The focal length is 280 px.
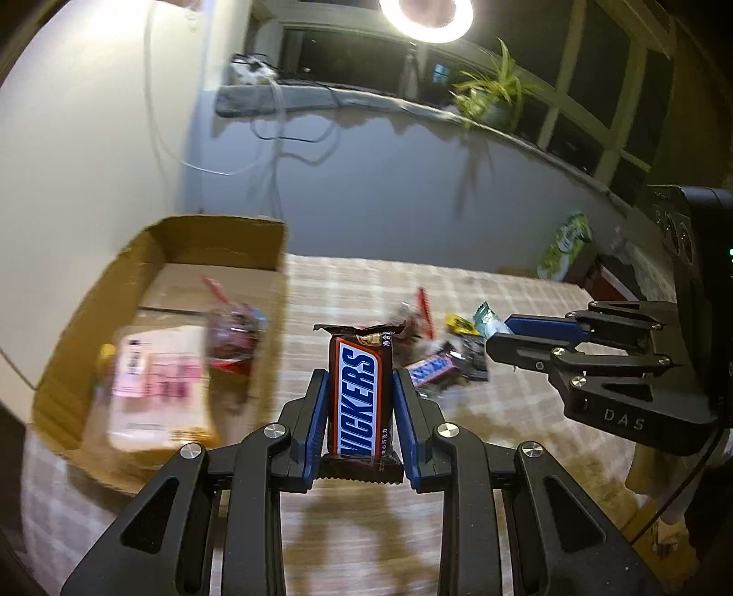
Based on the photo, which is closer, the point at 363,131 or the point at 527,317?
the point at 527,317

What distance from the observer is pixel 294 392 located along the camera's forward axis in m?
0.210

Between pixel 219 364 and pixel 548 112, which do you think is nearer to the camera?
pixel 219 364

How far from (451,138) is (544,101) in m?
1.221

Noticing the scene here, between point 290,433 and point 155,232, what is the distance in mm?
293

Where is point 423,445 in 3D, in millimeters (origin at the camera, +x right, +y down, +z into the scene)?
(18, 42, 75)

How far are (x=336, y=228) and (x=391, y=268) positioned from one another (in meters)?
0.433

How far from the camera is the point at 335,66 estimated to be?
739 mm

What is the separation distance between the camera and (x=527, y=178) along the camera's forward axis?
2.218ft

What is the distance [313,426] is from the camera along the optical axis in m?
0.082

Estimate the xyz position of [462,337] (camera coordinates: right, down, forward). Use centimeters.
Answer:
(10.5, 3.4, 28.0)

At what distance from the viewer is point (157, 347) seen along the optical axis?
0.160 meters

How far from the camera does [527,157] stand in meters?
0.631

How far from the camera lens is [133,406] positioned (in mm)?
124

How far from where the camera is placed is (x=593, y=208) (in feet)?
2.445

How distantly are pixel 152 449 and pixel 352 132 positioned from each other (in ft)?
2.208

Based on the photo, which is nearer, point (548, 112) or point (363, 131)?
point (363, 131)
